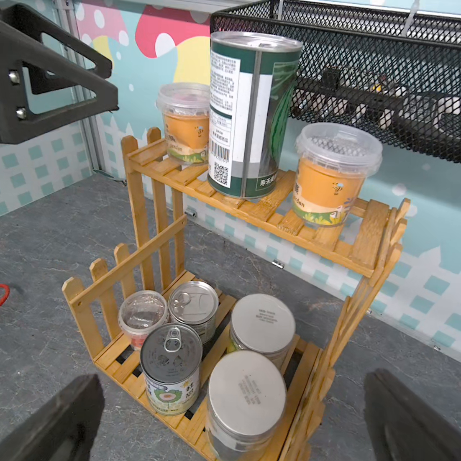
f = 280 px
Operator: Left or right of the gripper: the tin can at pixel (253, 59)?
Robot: right
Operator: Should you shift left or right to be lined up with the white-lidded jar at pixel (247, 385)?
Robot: right
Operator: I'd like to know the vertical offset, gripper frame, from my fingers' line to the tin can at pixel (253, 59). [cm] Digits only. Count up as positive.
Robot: +10.4
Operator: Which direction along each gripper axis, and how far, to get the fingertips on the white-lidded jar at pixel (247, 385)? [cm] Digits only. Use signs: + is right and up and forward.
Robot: +1.5, -18.7, +14.5
